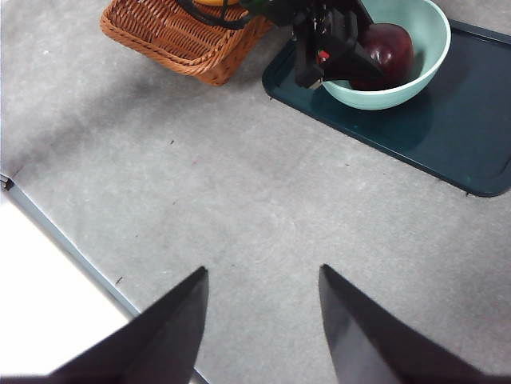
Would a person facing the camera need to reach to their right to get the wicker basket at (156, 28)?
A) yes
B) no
A) yes
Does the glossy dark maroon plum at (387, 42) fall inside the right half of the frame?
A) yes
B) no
A) yes
